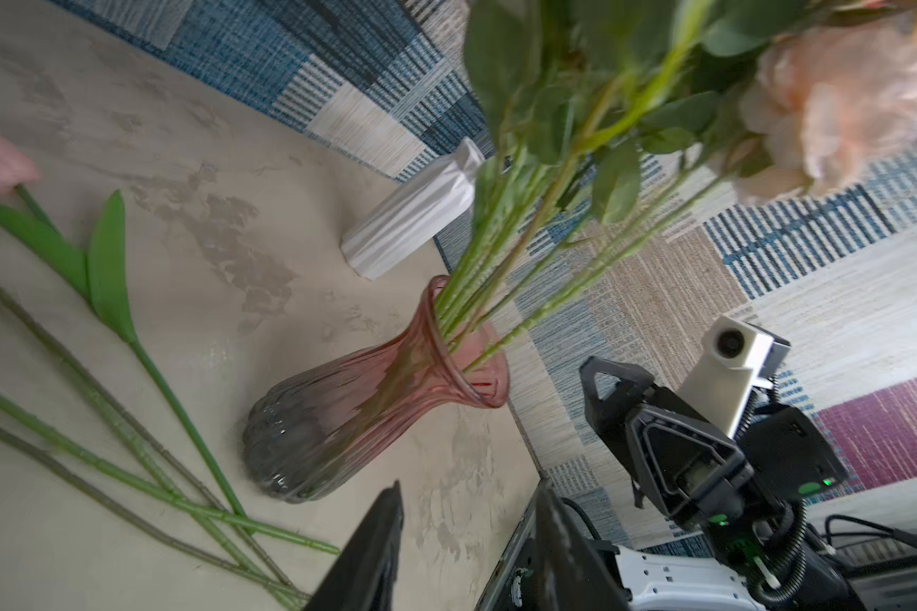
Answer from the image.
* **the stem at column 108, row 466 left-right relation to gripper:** Left.
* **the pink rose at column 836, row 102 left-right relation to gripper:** Right.
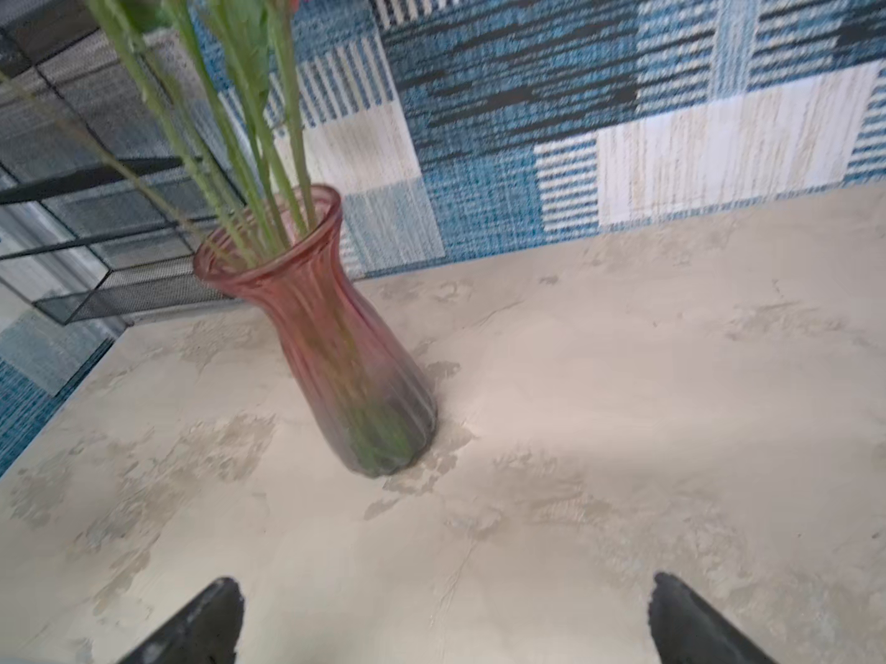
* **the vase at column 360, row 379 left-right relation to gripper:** Left.
